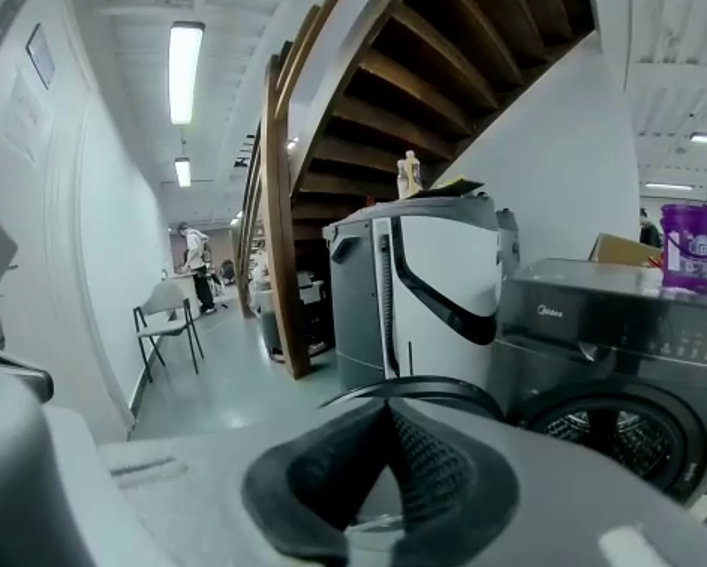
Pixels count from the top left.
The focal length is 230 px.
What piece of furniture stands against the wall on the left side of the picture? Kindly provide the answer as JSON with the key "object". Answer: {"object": "chair"}
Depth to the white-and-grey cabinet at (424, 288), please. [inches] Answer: 27.0
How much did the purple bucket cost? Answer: The price of the purple bucket cannot be determined from the photo.
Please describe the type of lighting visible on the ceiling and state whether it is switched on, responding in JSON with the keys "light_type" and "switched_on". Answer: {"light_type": "long rectangular ceiling lights", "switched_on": true}
